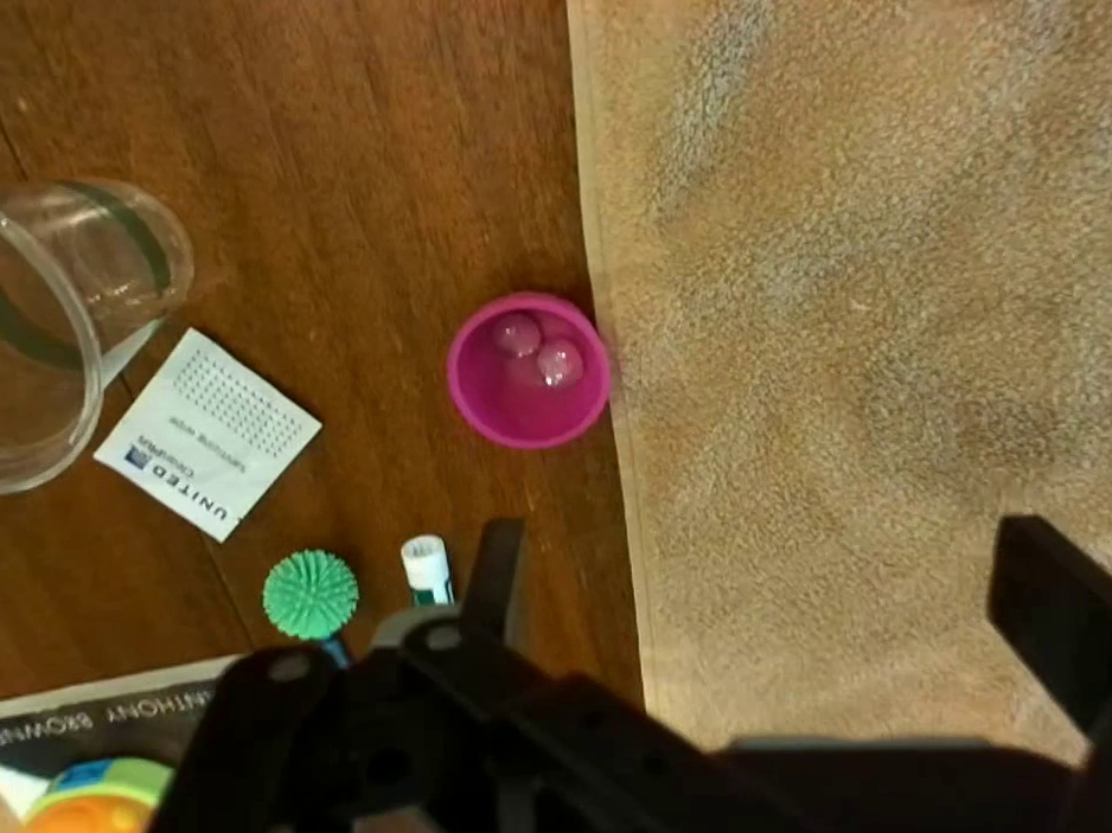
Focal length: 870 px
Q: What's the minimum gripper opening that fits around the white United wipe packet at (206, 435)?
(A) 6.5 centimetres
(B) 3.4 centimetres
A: A
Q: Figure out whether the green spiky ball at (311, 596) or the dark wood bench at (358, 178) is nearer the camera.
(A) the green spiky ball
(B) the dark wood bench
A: B
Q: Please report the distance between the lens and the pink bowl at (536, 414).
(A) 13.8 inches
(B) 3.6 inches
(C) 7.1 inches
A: A
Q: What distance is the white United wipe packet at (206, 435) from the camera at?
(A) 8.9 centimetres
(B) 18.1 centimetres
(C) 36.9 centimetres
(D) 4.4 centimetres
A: C
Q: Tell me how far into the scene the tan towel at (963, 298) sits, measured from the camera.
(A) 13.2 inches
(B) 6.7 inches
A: A
